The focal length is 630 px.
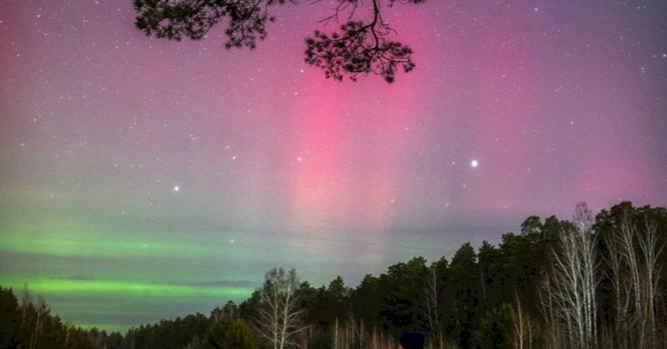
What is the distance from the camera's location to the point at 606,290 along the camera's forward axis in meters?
45.5

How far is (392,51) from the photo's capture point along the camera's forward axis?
10.5m

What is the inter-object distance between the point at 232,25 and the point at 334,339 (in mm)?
53956

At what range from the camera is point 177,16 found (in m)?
9.23

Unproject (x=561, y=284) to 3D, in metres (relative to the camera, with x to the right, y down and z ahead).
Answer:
(14.03, 6.78, 38.53)

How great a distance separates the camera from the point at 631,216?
1850 inches

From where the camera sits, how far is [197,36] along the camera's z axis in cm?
948

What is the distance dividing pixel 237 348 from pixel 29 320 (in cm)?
3443

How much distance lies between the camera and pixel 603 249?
4809 cm

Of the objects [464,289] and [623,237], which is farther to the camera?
[464,289]

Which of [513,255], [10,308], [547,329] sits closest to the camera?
[547,329]

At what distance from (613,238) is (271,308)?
3036 centimetres

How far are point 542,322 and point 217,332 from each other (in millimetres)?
23026

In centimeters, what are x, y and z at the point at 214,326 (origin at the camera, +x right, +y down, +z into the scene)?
(-733, 935, 3853)

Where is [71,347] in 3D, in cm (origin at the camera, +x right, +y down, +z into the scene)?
(-2878, 1895, 6881)

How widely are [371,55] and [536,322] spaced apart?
29199 mm

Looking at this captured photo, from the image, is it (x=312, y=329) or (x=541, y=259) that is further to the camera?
(x=312, y=329)

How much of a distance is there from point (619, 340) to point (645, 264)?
95.5 feet

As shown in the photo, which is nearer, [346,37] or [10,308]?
[346,37]

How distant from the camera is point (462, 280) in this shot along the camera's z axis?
68875mm

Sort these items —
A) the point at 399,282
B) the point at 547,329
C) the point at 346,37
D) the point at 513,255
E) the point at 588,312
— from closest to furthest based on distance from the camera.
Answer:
1. the point at 346,37
2. the point at 547,329
3. the point at 588,312
4. the point at 513,255
5. the point at 399,282

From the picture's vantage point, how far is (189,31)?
939 cm

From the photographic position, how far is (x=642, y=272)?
3466 centimetres
